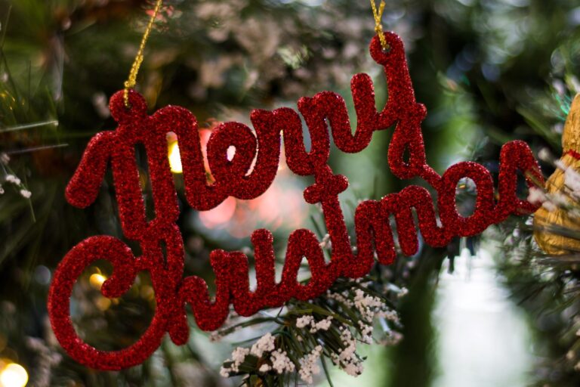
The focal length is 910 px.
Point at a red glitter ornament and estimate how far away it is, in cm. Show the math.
Location: (260, 184)
Edge pixels: (56, 270), (520, 142)
Span in the image = sqrt((520 - 56)^2 + (270 - 142)^2) = 481 px
True span: about 12.5 cm
Distance = focal length * true span / span in the image = 910 * 12.5 / 481 = 23.6 cm
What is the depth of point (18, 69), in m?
0.26
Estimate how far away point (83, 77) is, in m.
0.27
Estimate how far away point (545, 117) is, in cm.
25.4
